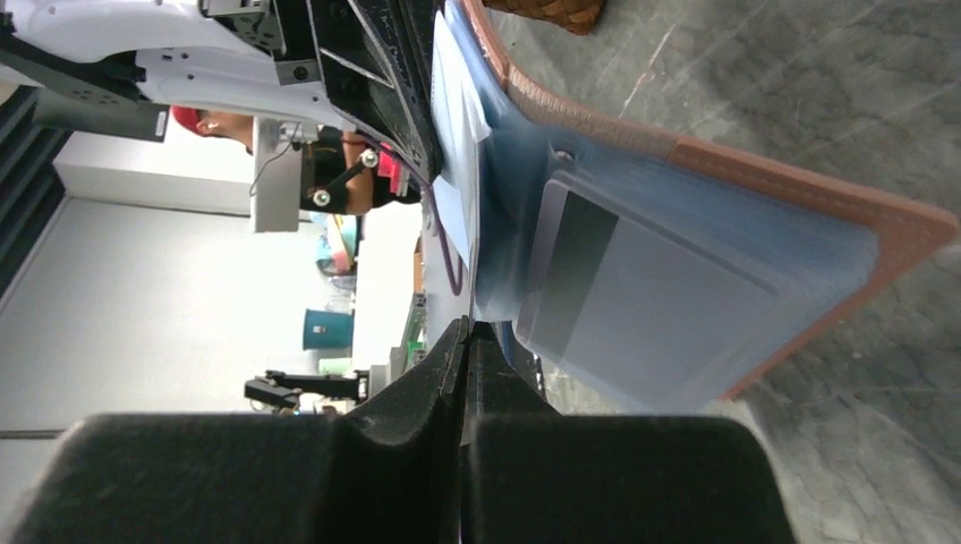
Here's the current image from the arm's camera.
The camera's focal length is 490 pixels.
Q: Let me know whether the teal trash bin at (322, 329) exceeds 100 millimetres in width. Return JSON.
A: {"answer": true}
